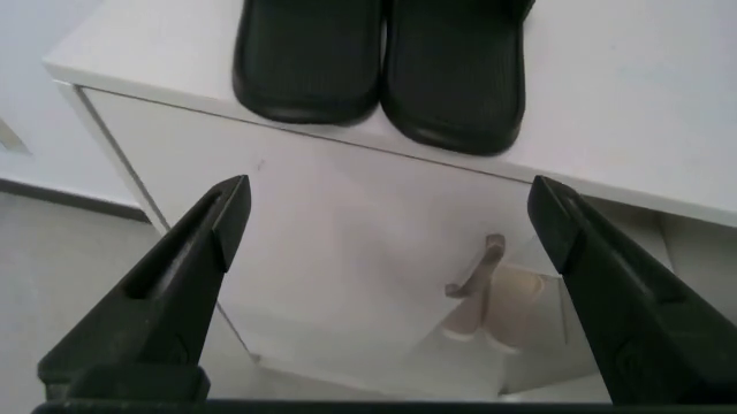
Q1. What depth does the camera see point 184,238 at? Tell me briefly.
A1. Roughly 9.3 cm.

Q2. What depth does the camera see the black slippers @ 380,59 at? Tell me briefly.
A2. Roughly 19.3 cm.

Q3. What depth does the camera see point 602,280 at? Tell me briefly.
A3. Roughly 9.0 cm.

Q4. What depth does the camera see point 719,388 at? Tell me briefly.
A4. Roughly 6.2 cm.

